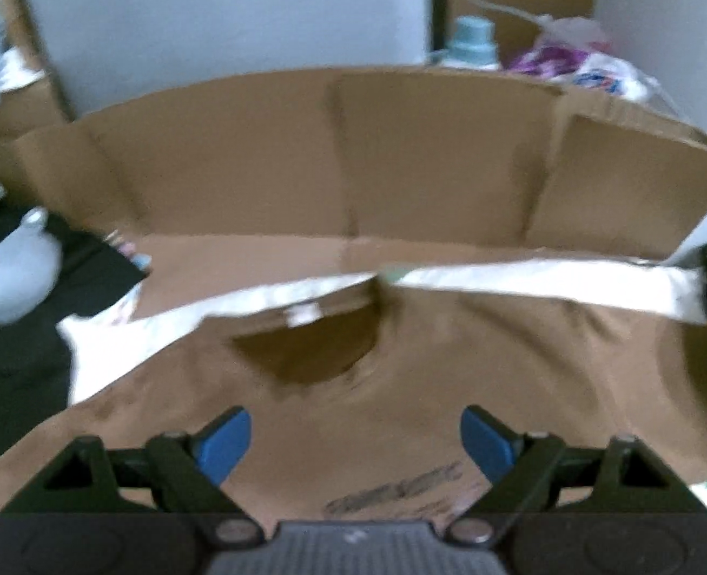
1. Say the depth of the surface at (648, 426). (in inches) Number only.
11.7
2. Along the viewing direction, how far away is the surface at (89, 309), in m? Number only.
0.391
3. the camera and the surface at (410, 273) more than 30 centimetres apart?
Yep.
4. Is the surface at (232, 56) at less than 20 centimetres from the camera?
Nope.
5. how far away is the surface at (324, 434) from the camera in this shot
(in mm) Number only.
322
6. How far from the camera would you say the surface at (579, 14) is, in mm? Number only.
383
